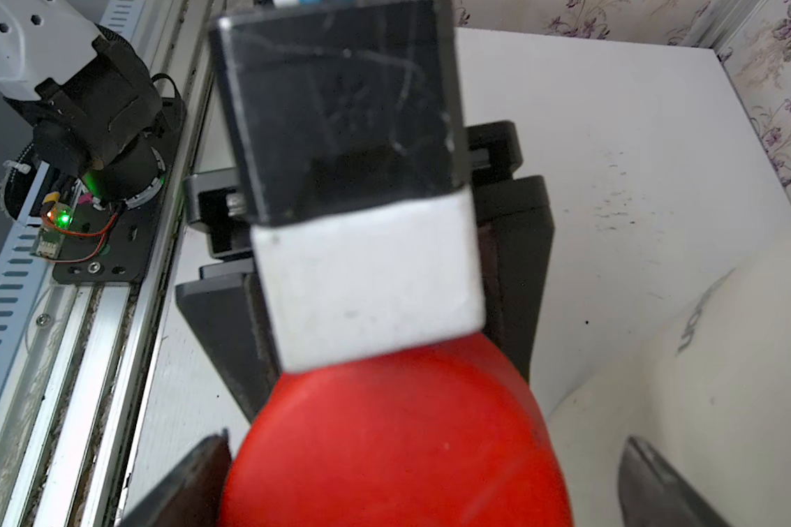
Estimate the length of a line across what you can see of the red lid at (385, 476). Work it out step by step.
True size ≈ 5.7 cm
Edges: (228, 476), (561, 476)
Size in pixels = 561 - 228 = 333 px
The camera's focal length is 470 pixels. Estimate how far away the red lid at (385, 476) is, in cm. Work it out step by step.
Distance from the camera = focal length · true size / size in pixels = 470 · 5.7 / 333 = 8.0 cm
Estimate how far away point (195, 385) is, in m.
0.383
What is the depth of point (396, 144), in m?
0.064
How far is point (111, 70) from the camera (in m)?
0.346
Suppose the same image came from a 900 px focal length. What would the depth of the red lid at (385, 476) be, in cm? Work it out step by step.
Distance from the camera = focal length · true size / size in pixels = 900 · 5.7 / 333 = 15.4 cm
